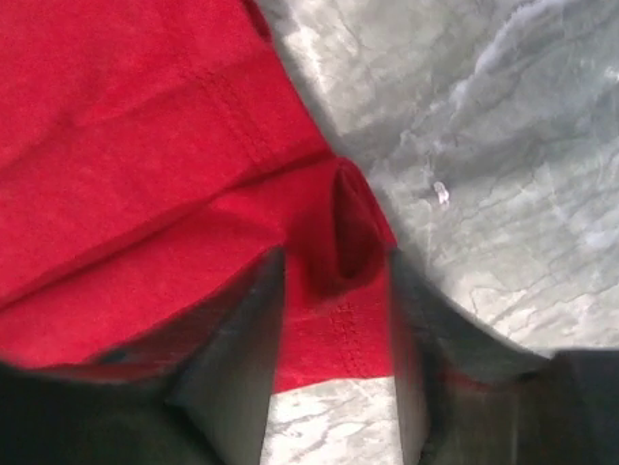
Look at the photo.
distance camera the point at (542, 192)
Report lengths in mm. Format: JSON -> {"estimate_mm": 156}
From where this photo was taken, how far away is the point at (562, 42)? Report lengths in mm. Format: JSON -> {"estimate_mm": 130}
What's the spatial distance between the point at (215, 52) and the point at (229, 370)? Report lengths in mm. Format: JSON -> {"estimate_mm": 85}
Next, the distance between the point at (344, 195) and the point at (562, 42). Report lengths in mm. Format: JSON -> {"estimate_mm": 71}
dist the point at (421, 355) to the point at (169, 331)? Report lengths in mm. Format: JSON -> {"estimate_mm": 42}
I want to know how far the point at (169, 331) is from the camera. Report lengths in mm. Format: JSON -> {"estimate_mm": 92}
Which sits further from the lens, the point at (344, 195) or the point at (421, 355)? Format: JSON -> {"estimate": "point at (344, 195)"}
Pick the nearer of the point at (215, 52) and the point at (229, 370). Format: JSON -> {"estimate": "point at (229, 370)"}
